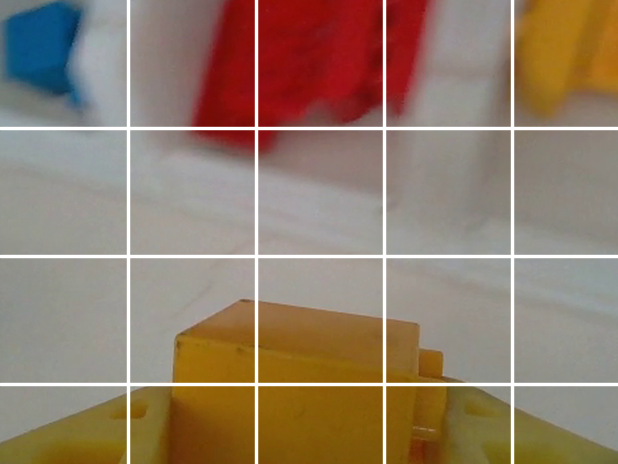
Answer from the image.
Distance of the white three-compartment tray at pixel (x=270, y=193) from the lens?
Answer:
The camera is 0.196 metres from the white three-compartment tray at pixel (x=270, y=193).
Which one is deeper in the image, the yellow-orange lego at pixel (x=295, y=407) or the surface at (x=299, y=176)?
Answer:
The surface at (x=299, y=176) lies farther out.
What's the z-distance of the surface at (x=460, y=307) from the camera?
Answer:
0.215 metres from the camera.
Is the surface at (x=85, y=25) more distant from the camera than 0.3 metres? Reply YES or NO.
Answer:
NO.
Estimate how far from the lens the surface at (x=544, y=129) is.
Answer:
Roughly 0.209 metres from the viewpoint.
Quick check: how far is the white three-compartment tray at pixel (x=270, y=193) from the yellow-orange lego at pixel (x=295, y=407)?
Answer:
They're about 0.125 metres apart.
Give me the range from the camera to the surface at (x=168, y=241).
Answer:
Looks like 0.255 metres.
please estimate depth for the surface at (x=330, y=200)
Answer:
Roughly 0.187 metres.
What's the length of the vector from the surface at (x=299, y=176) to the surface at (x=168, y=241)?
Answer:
About 0.074 metres, straight-line.
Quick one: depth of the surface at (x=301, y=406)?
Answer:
Looks like 0.079 metres.
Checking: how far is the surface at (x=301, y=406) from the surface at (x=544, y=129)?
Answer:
Straight line: 0.174 metres.
